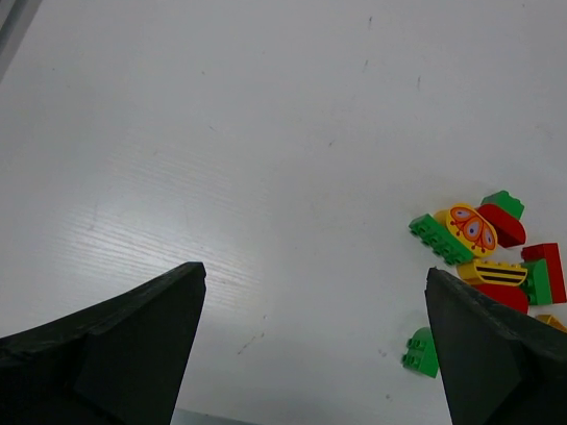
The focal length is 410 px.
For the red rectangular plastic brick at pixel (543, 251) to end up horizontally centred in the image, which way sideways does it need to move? Left
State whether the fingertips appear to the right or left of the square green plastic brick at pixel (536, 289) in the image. Left
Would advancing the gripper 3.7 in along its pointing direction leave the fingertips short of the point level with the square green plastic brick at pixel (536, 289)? Yes
